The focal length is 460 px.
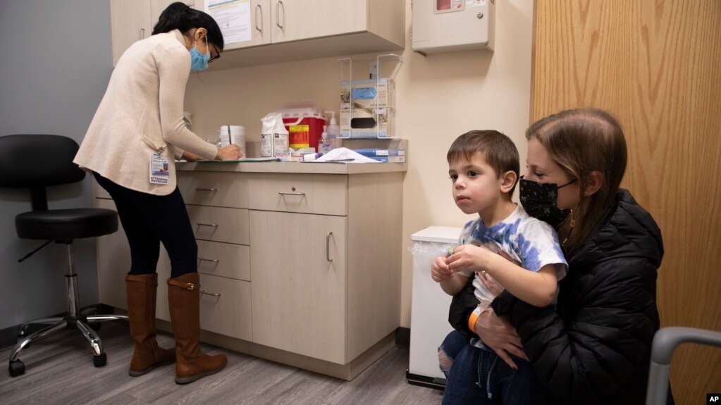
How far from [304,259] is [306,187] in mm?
293

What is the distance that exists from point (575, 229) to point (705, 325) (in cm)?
85

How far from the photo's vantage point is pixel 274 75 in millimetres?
2451

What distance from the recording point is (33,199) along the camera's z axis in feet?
7.50

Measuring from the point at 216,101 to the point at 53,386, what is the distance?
1.61 metres

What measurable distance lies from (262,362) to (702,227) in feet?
5.66

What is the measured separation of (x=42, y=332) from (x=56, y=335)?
319 mm

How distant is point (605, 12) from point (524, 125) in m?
0.56

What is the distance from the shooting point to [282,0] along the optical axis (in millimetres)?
2002

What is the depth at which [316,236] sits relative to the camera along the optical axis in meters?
1.80

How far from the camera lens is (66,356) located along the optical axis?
212 centimetres

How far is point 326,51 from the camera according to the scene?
7.14 ft

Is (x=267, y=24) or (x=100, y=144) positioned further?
(x=267, y=24)

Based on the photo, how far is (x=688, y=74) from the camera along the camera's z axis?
133cm

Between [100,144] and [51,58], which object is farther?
[51,58]

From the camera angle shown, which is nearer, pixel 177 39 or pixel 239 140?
pixel 177 39

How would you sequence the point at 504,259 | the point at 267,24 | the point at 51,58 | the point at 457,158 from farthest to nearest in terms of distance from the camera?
the point at 51,58 → the point at 267,24 → the point at 457,158 → the point at 504,259

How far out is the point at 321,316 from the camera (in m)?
1.82

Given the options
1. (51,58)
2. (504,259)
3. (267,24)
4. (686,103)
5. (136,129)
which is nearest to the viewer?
(504,259)

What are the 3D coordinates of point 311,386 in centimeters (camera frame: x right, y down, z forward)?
(-20, 73, 183)

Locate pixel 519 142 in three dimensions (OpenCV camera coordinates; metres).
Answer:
(0.66, -0.25, 1.90)

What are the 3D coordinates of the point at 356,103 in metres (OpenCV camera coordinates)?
(-0.02, -0.47, 2.17)

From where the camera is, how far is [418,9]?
6.28 ft
